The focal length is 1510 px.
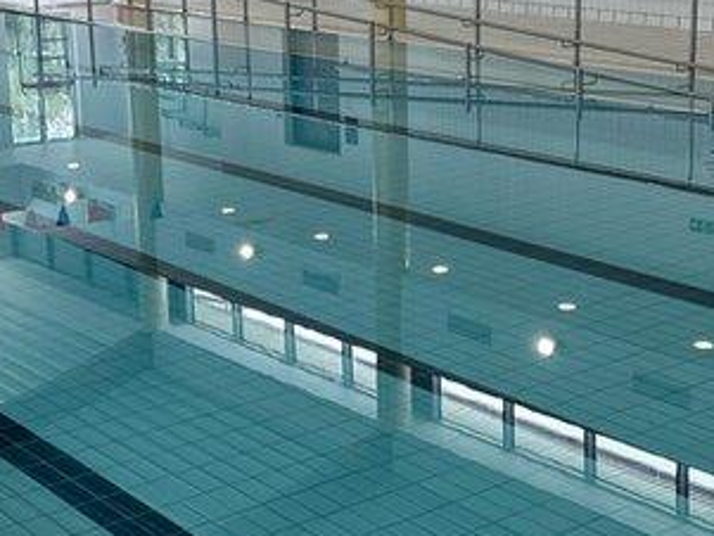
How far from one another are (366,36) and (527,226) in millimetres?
5685

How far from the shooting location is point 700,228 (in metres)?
6.40

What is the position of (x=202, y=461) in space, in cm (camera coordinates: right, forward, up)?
(-43, 428, -54)

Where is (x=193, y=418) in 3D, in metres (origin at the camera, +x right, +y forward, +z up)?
(-0.49, 4.59, -0.45)

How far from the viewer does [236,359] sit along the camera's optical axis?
200 inches

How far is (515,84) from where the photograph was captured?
9502mm

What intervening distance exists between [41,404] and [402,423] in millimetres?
1123

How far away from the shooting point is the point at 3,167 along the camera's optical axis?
25.7 ft

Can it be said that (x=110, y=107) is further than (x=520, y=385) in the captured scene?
Yes

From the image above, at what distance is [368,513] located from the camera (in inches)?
156

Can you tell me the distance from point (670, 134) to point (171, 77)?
3774 millimetres

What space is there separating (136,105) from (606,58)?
3311 millimetres

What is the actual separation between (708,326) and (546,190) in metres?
1.89

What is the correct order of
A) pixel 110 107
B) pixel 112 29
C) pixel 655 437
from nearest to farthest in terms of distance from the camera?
pixel 655 437
pixel 110 107
pixel 112 29

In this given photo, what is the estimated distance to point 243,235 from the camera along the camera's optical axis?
6528mm

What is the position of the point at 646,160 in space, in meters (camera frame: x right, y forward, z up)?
(1.43, 7.55, 0.54)

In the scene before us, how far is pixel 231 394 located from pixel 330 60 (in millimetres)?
6330

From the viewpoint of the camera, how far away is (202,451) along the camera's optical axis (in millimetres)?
4344

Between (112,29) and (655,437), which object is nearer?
(655,437)

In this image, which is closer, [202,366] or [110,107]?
[202,366]

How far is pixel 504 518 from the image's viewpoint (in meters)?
3.92

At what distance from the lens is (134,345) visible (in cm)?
521

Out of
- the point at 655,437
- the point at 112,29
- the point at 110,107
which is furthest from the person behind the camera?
the point at 112,29
